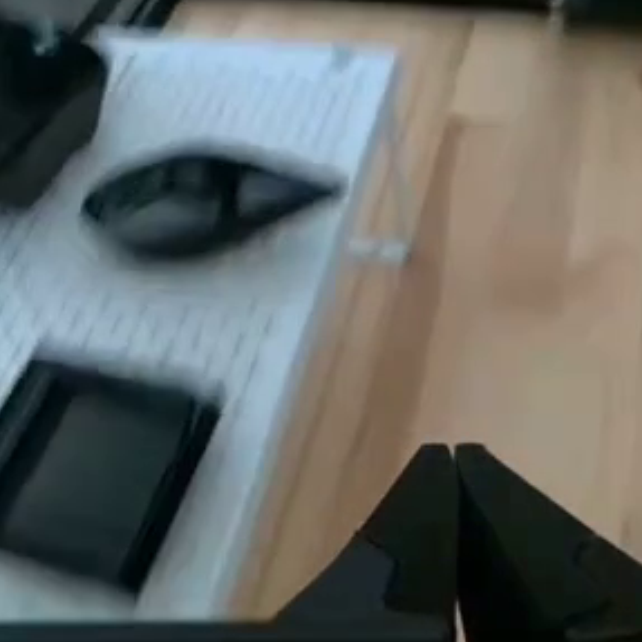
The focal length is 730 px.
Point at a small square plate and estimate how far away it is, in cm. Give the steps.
Pixel: (83, 468)
Edges: (38, 559), (114, 375)
Span in pixels = sqrt((114 - 38)^2 + (559 - 375)^2) = 199 px
True span ≈ 5.6 cm
Distance = focal length * true span / span in pixels = 730 * 5.6 / 199 = 20.5 cm
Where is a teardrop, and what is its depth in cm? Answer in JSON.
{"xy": [209, 200], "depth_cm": 24.8}
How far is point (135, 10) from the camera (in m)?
0.566
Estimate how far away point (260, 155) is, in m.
0.288
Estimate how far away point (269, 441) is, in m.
0.232
